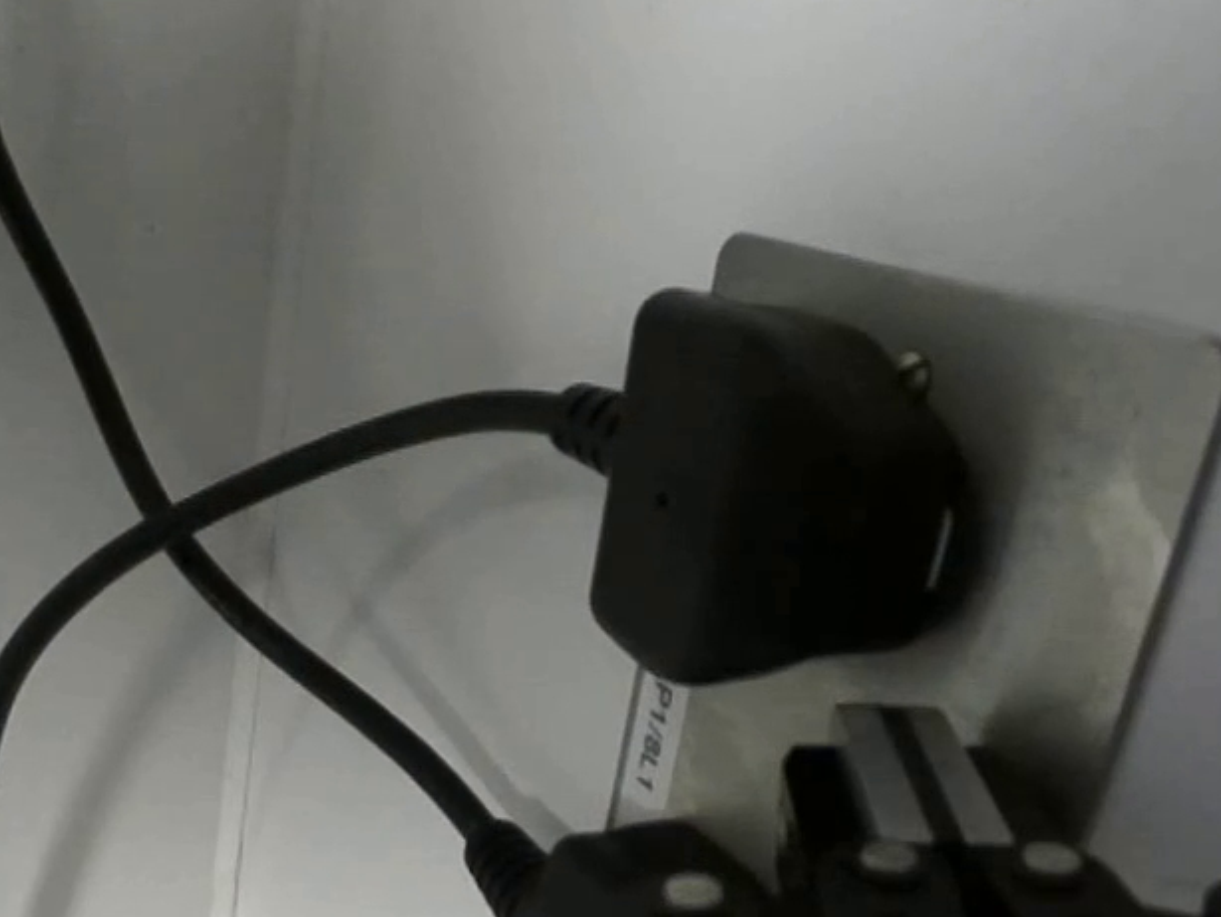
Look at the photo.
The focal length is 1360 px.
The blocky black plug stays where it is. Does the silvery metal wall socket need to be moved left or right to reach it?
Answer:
Left
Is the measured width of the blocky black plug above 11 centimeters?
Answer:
No
